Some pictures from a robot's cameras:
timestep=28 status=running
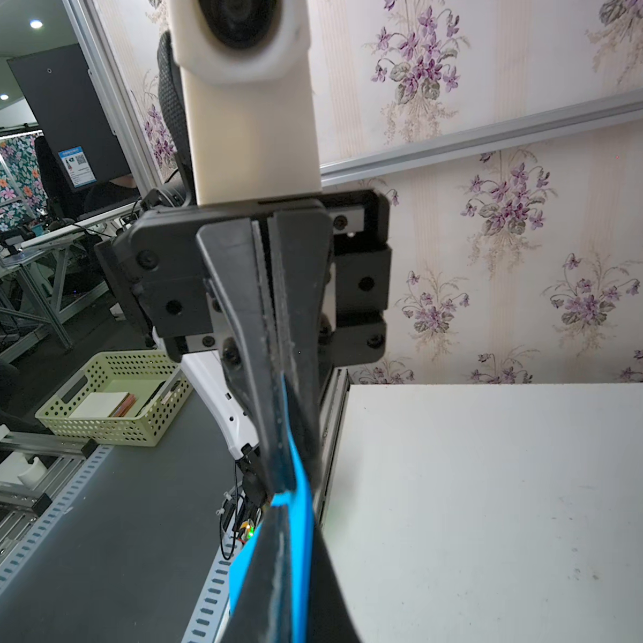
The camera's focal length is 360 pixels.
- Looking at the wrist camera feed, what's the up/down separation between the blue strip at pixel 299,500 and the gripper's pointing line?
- Just 2.4 cm up.
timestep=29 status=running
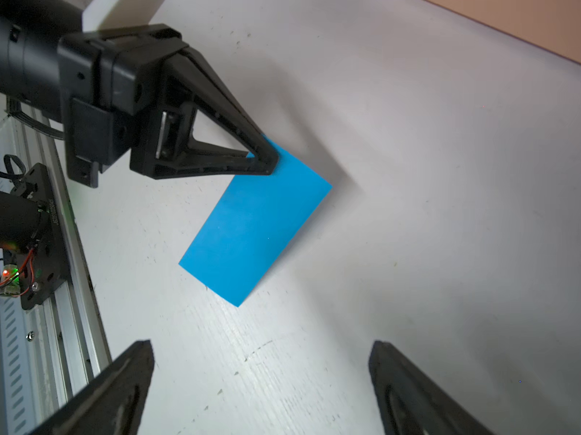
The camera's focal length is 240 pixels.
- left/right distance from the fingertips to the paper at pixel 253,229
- My estimate is 0.4 cm to the left.
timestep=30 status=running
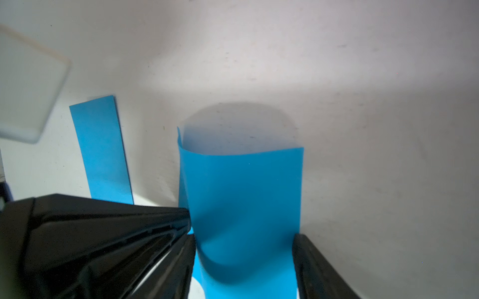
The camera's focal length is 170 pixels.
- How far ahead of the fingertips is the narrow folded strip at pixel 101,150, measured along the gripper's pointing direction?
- Around 9.0 cm forward.
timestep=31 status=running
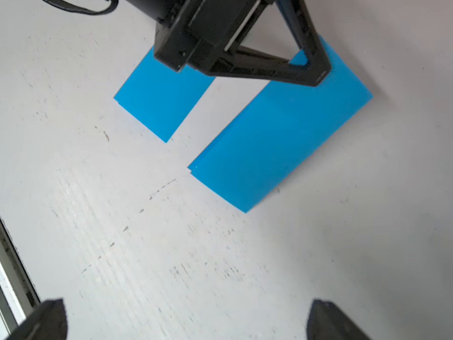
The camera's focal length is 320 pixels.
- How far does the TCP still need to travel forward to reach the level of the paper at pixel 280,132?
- Still 13.0 cm.
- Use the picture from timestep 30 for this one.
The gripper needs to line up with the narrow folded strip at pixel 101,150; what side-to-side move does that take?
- Probably 14.5 cm to the left.
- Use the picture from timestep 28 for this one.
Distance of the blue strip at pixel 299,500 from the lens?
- About 7.4 cm from the camera.
